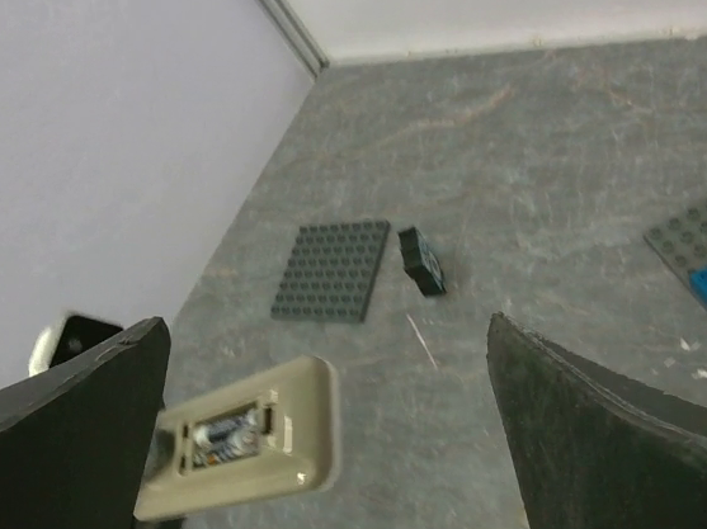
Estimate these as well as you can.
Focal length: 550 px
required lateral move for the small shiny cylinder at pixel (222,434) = left
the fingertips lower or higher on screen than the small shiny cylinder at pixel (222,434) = higher
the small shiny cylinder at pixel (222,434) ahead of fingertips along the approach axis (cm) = 0.7
